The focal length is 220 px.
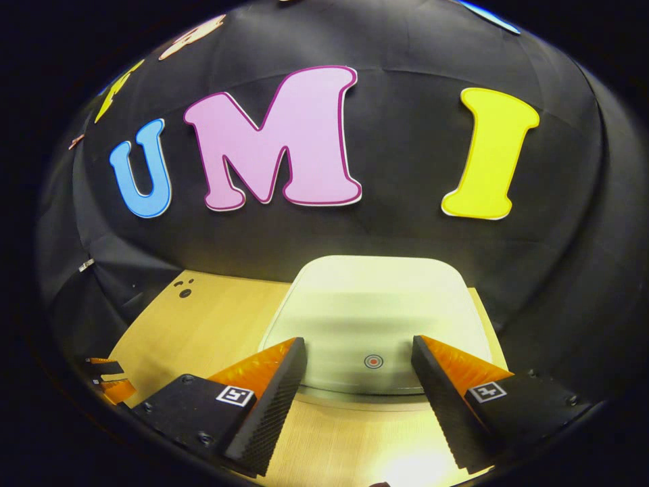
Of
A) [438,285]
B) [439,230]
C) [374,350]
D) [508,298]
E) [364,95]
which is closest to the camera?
[374,350]

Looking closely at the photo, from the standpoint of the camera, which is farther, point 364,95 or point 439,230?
point 439,230

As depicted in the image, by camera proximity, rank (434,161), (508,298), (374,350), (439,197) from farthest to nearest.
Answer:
1. (508,298)
2. (439,197)
3. (434,161)
4. (374,350)

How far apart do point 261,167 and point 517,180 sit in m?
0.488

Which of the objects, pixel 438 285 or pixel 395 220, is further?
pixel 395 220

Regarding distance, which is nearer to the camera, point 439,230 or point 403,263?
point 403,263

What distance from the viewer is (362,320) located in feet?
0.606

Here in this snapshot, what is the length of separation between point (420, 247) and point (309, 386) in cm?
39.2

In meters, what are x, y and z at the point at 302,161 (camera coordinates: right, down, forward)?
(-0.042, -0.161, 0.359)

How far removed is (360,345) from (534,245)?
1.713ft

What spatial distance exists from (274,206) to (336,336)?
1.106 ft

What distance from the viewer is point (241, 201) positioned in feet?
1.445

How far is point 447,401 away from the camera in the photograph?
0.205ft

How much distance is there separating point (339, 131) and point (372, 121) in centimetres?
5.6

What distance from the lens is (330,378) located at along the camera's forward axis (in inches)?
5.27

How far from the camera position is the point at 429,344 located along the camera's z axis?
12.1cm

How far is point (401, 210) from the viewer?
1.266 feet

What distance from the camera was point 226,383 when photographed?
7.8 cm

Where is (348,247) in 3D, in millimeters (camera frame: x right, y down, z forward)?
(52, 11, 478)

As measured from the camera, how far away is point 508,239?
1.189 feet

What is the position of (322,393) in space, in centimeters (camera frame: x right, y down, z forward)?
(-0.6, 12.6, 12.6)

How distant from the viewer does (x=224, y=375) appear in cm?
8.7

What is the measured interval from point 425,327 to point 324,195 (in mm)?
311
